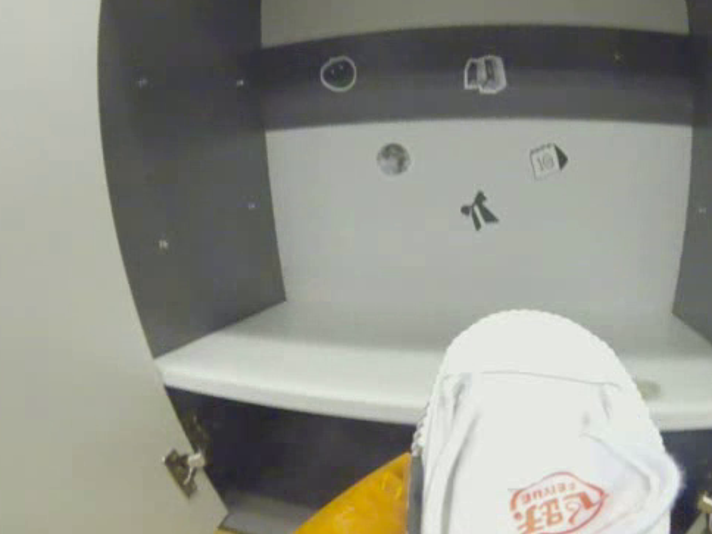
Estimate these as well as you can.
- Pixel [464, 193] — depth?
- 515 mm
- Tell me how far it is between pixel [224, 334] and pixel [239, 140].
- 241 mm
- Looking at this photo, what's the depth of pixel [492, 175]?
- 497 mm
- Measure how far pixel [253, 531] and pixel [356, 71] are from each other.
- 574 mm
